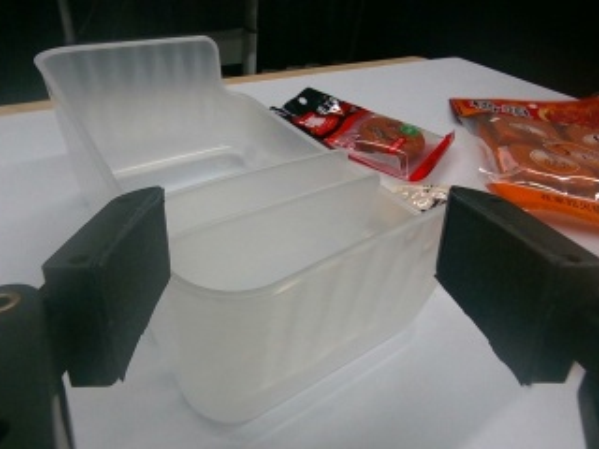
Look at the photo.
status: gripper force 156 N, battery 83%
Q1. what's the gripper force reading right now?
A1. The gripper force is 156 N.

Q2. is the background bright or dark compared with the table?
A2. The background is much darker than the white tabletop.

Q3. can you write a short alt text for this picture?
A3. A robot gripper positioned around a translucent plastic container on a white table, with packaged snacks behind it.

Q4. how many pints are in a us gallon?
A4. 8 pints

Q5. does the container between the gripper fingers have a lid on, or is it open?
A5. It's open at the top, with no lid on.

Q6. Estimate depth: the translucent plastic bin at (257, 253). [millimetres] Answer in JSON.
A6. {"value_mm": 200}

